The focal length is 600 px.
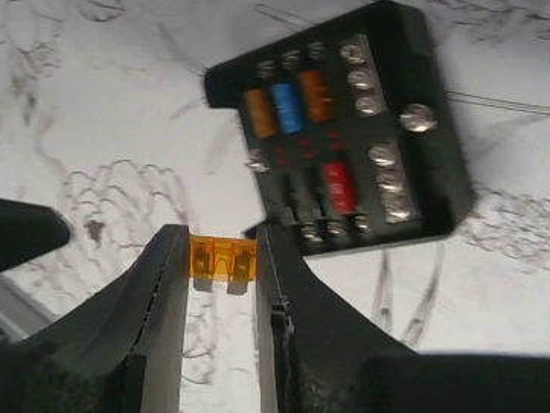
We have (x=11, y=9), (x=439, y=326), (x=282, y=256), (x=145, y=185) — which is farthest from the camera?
(x=11, y=9)

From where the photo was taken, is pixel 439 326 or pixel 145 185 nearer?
pixel 439 326

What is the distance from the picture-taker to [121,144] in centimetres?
32.1

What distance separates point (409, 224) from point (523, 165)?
47 mm

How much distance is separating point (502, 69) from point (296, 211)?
0.307ft

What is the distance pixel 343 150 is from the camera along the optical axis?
23.0cm

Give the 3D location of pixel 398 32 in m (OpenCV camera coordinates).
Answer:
(0.043, -0.061, 0.210)

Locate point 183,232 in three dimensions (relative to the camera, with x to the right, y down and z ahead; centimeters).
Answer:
(-2.0, 0.6, 13.3)

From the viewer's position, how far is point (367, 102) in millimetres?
220

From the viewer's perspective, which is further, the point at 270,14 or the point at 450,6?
the point at 270,14

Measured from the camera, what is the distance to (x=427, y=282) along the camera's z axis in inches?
9.90

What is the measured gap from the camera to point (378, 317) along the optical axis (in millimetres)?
266

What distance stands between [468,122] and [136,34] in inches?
6.69

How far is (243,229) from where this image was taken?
0.291 m

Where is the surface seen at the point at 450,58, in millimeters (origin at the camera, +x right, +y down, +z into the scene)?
(66, -56, 228)

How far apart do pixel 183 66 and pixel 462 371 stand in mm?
272

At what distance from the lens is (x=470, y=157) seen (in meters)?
0.233

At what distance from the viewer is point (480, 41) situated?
222 millimetres

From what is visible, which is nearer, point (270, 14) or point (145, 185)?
point (270, 14)

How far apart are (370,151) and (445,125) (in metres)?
0.029

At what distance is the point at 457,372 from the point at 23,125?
0.368 m

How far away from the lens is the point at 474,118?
0.750ft

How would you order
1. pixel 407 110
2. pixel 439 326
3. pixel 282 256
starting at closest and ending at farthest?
pixel 282 256 → pixel 407 110 → pixel 439 326
